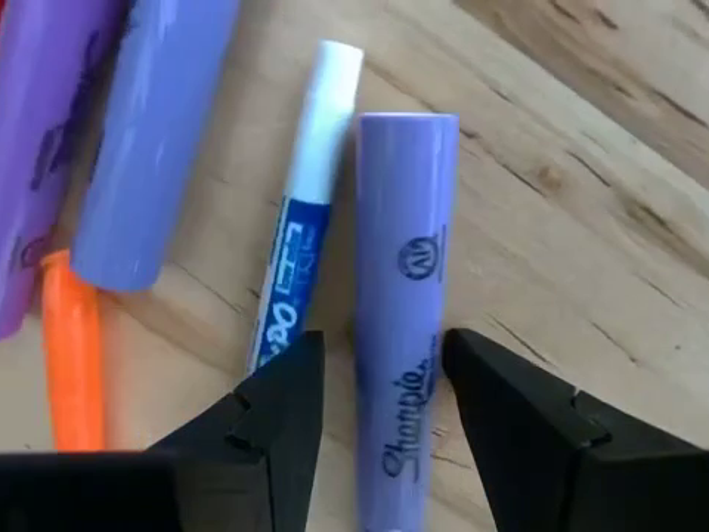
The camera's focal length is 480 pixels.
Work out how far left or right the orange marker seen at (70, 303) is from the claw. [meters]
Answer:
0.071 m to the left
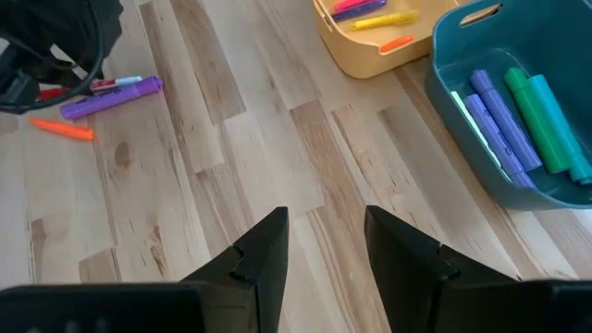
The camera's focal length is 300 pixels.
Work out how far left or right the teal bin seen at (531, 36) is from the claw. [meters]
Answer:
0.242 m to the right
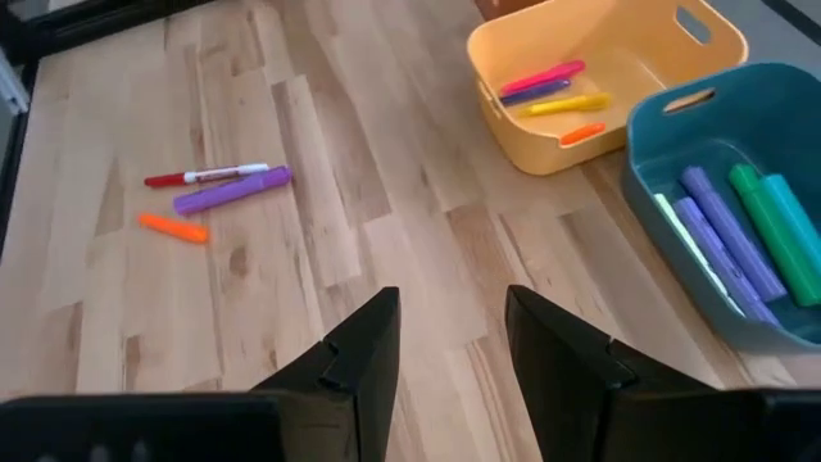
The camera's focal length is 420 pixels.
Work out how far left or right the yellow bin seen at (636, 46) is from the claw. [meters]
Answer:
0.217 m to the right
